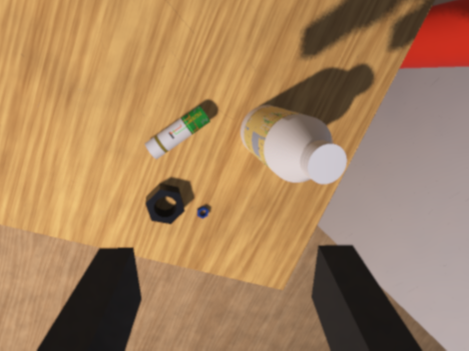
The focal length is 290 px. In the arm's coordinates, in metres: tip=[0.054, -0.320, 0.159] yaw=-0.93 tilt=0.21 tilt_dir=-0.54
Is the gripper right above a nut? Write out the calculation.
Nut: pixel (165, 213)
Where the gripper would land: (183, 139)
Gap right in the picture: about -0.027 m
Gap up in the picture: about -0.082 m
Picture right, in the arm's axes = (cos(yaw), sin(yaw)) = (cos(-0.93), sin(-0.93)) = (0.598, -0.802)
Picture up, in the arm's axes = (-sin(yaw), cos(yaw)) = (0.802, 0.598)
Move = gap right * picture right + gap up * picture up = -0.027 * (0.598, -0.802) + (-0.082) * (0.802, 0.598) = (-0.082, -0.027) m
Goal = tip + move = (0.054, -0.320) + (-0.082, -0.027) = (-0.028, -0.347) m
Length of the move = sqrt((-0.082)^2 + (-0.027)^2) = 0.086 m
Lined up (within 0.02 m)? 0.086 >= 0.02, so no
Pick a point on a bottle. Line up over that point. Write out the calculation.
Bottle: pixel (292, 145)
Where the gripper would land: (183, 139)
Gap right in the picture: about 0.077 m
Gap up in the picture: about 0.015 m, ignoring height (the point only appears below the landing spot because of the viewpoint)
Picture right, in the arm's axes = (cos(yaw), sin(yaw)) = (cos(-0.93), sin(-0.93)) = (0.598, -0.802)
Picture up, in the arm's axes = (-sin(yaw), cos(yaw)) = (0.802, 0.598)
Move = gap right * picture right + gap up * picture up = 0.077 * (0.598, -0.802) + 0.015 * (0.802, 0.598) = (0.058, -0.053) m
Goal = tip + move = (0.054, -0.320) + (0.058, -0.053) = (0.112, -0.373) m
Length of the move = sqrt(0.058^2 + (-0.053)^2) = 0.079 m
Lined up already (within 0.02 m)? 0.079 >= 0.02, so no
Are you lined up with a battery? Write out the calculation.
Battery: pixel (177, 132)
Where the gripper would land: (183, 139)
Gap right in the picture: about -0.007 m
Gap up in the picture: about 0.013 m
Picture right, in the arm's axes = (cos(yaw), sin(yaw)) = (cos(-0.93), sin(-0.93)) = (0.598, -0.802)
Picture up, in the arm's axes = (-sin(yaw), cos(yaw)) = (0.802, 0.598)
Move = gap right * picture right + gap up * picture up = -0.007 * (0.598, -0.802) + 0.013 * (0.802, 0.598) = (0.006, 0.013) m
Goal = tip + move = (0.054, -0.320) + (0.006, 0.013) = (0.060, -0.307) m
Length of the move = sqrt(0.006^2 + 0.013^2) = 0.014 m
Lined up (within 0.02 m)? 0.014 < 0.02, so yes
